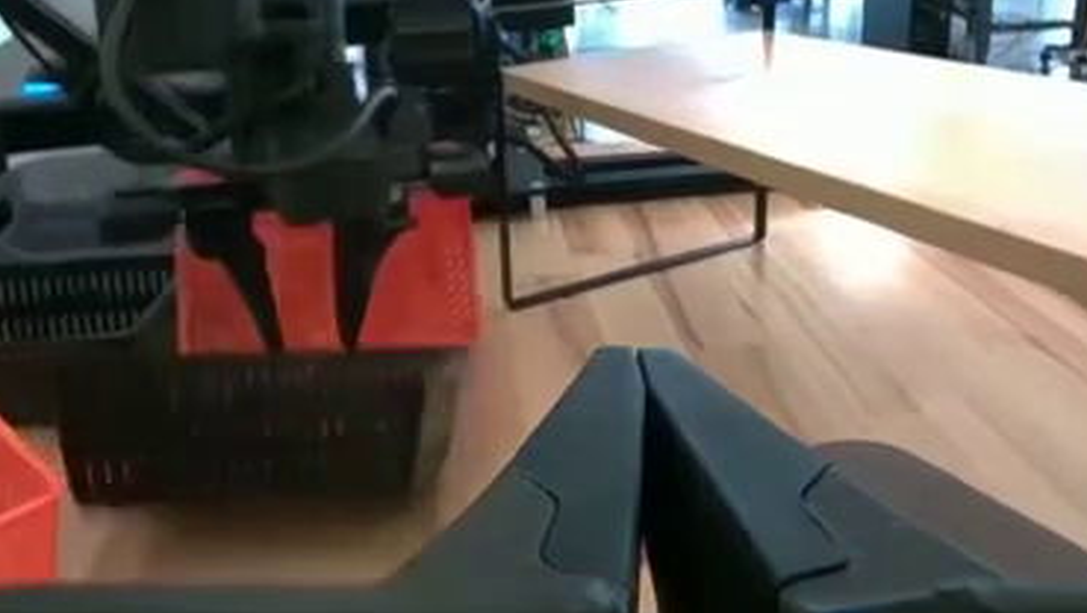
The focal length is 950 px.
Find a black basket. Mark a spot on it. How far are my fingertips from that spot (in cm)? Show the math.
Where the fingertips would meet: at (649, 379), depth ≈ 10.9 cm
Black basket: at (187, 428), depth ≈ 41.1 cm
Forward = object depth - fingertip depth = 41.1 - 10.9 = 30.2 cm
Right of the fingertips ≈ -17.1 cm
Down from the fingertips ≈ 7.3 cm
Distance = √(forward² + right² + down²) = √(30.2² + (-17.1)² + 7.3²) = 35.5 cm
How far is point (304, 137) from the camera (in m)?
0.38
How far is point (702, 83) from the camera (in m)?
0.48
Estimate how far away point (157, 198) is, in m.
0.68
